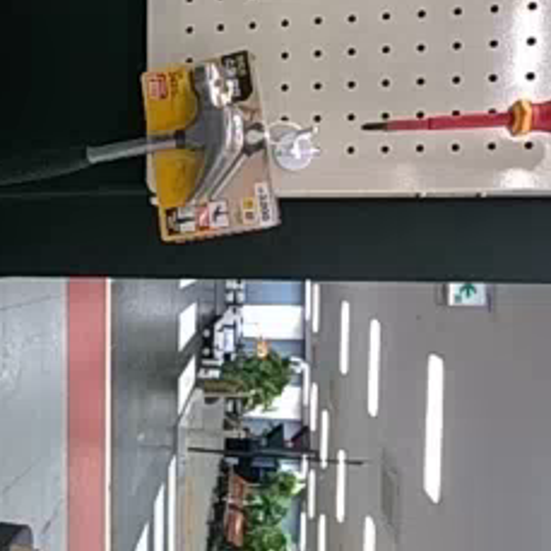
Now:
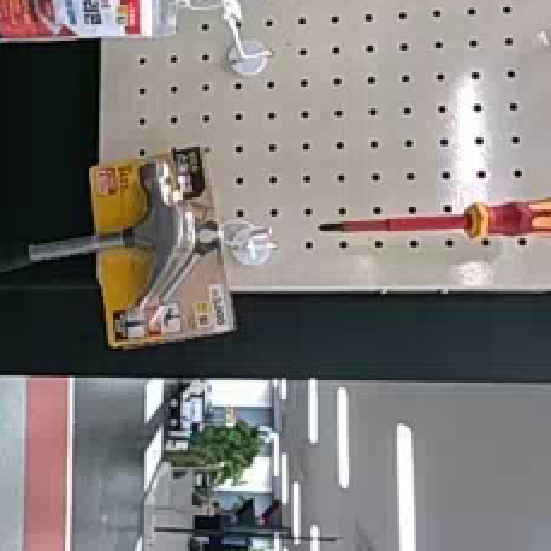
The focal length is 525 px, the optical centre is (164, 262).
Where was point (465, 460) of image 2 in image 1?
[496, 390]
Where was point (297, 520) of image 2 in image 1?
[324, 445]
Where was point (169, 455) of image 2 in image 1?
[202, 382]
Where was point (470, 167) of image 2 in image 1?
[519, 69]
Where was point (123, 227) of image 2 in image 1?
[175, 129]
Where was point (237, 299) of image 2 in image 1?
[280, 202]
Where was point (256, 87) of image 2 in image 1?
out of view
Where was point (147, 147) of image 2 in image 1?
[195, 56]
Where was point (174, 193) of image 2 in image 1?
[223, 95]
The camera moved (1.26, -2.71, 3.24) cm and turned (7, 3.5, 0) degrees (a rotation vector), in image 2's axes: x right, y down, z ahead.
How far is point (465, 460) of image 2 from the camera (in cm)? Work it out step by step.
Same point in image 1: (496, 390)
Lens distortion: small
Corrected for the turn = (496, 390) rotated by (-7, -3.5, 0) degrees = (464, 454)
Shift in y = 454 - 460 = -6 px, too small to triangulate
Depth by eye ~ 321.0 cm
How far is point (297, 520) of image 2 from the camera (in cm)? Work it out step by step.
Same point in image 1: (324, 445)
Lens distortion: small
Corrected for the turn = (324, 445) rotated by (-7, -3.5, 0) degrees = (297, 517)
Shift in y = 517 - 520 = -3 px, too small to triangulate
Depth by eye ~ 486.7 cm
